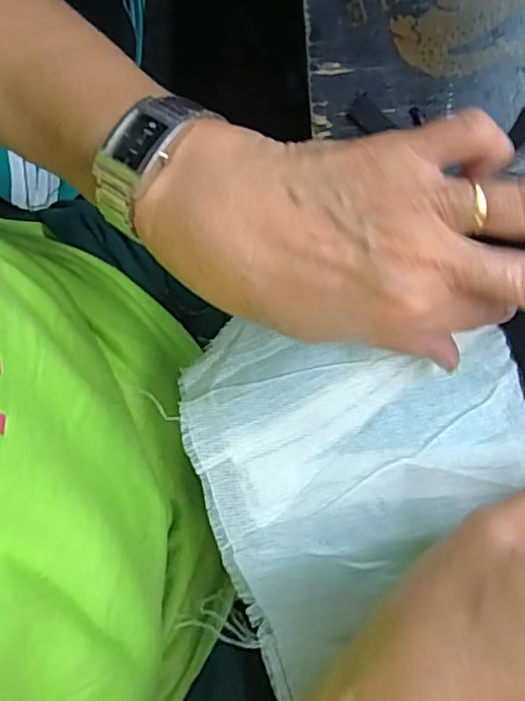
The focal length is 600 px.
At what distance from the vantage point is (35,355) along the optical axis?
0.849 feet

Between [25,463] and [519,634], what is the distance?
17.3cm

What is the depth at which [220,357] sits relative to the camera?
297 millimetres

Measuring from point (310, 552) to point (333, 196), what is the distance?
156 mm

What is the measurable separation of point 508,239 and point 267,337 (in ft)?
0.420

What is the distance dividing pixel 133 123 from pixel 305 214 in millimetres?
70

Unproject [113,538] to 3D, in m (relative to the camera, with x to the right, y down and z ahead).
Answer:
(-0.059, 0.071, 0.287)

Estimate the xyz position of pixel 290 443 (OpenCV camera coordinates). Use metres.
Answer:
(0.014, 0.037, 0.286)

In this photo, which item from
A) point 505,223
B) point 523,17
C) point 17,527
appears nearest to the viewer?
point 505,223

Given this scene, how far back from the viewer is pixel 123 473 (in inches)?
11.81

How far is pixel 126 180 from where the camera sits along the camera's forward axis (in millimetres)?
208

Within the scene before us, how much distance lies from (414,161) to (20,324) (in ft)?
0.541

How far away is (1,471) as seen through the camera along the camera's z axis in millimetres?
233

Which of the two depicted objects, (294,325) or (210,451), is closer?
(294,325)

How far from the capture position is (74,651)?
0.868 ft

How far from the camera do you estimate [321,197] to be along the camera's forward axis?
0.199 m

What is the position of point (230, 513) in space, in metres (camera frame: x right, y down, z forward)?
(-0.011, 0.065, 0.289)

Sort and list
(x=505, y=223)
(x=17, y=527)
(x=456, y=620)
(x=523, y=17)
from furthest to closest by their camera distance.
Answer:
(x=523, y=17) > (x=17, y=527) > (x=456, y=620) > (x=505, y=223)

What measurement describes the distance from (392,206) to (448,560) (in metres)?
0.125

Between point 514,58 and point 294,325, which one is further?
point 514,58

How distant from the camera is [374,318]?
203mm

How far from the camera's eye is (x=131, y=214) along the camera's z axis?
0.216 metres

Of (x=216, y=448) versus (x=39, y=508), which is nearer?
(x=39, y=508)
